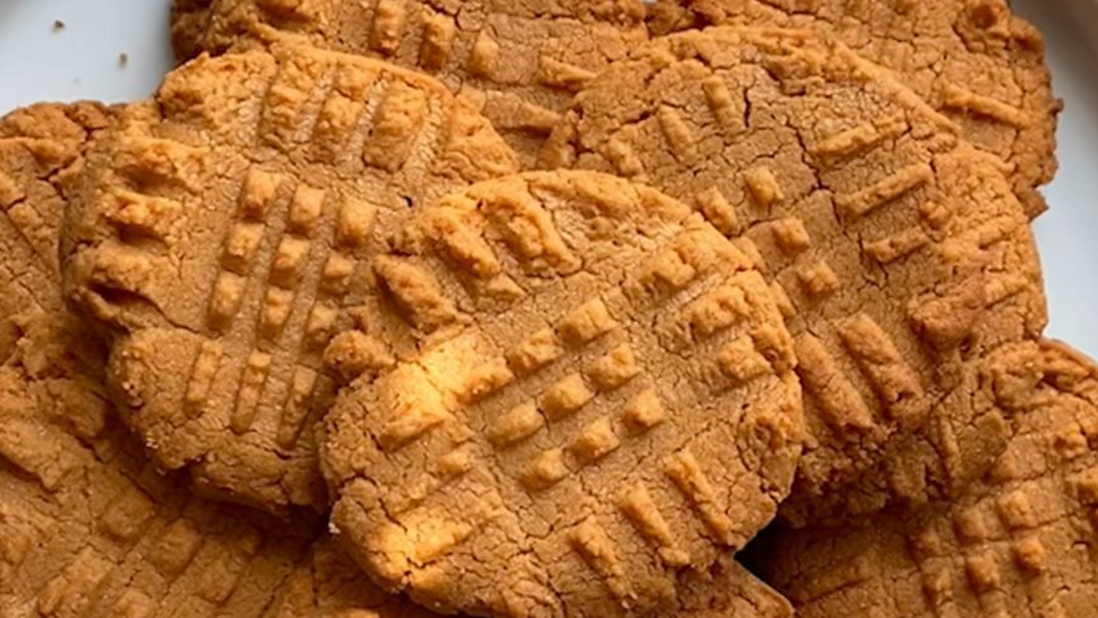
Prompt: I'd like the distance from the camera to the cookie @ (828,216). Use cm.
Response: 36.6 cm

